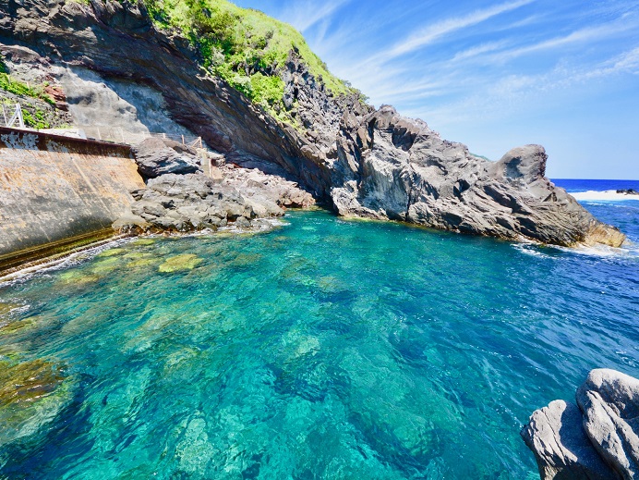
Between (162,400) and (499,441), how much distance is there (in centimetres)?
666

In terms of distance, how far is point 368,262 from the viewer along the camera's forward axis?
582 inches

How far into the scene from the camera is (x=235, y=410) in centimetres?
545

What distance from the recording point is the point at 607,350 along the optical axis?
24.6ft

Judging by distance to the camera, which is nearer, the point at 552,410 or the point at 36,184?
the point at 552,410

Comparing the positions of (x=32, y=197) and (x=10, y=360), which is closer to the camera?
(x=10, y=360)

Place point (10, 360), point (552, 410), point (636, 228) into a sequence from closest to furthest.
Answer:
point (552, 410)
point (10, 360)
point (636, 228)

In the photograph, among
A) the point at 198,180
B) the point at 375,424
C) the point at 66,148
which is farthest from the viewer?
the point at 198,180

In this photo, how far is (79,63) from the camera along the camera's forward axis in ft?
86.0

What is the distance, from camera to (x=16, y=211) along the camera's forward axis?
11.9m

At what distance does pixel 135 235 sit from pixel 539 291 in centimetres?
2196

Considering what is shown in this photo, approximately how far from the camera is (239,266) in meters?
12.8

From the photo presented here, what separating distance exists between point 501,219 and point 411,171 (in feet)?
27.2

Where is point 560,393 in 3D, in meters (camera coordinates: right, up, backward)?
(5.45, -3.47, -5.99)

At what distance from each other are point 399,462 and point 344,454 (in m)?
0.94

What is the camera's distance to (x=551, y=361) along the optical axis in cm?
707

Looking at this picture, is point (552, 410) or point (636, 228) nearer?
point (552, 410)

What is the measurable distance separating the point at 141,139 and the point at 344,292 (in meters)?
25.4

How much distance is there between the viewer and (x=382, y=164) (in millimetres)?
25361

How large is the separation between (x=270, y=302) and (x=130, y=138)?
24.3 m

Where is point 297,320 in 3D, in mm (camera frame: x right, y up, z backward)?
(-701, -2613, -8687)

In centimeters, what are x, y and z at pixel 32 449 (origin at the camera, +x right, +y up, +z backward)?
(-483, -352, -455)

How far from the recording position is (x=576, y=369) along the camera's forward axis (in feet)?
22.2
